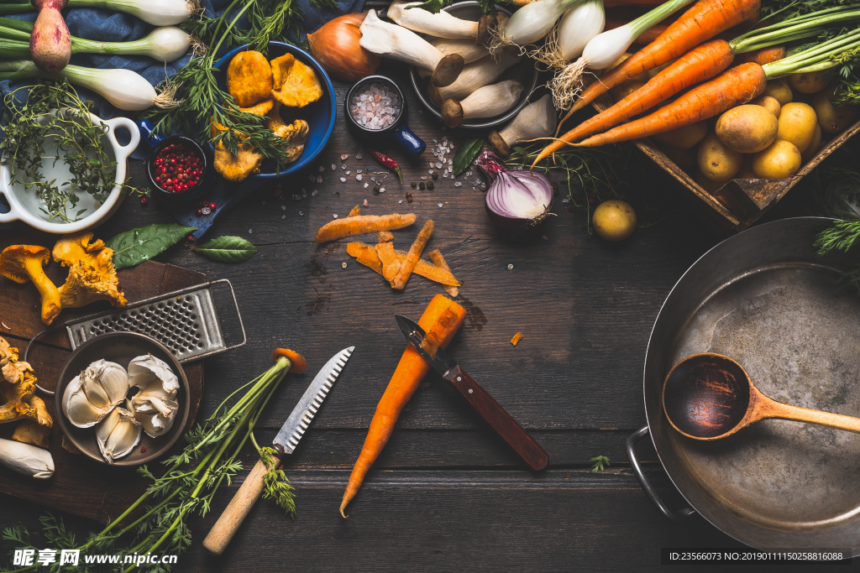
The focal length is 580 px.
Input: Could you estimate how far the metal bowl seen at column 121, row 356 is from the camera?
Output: 441 mm.
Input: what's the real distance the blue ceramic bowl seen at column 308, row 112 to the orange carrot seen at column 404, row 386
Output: 232 mm.
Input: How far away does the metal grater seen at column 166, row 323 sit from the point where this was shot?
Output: 452 mm.
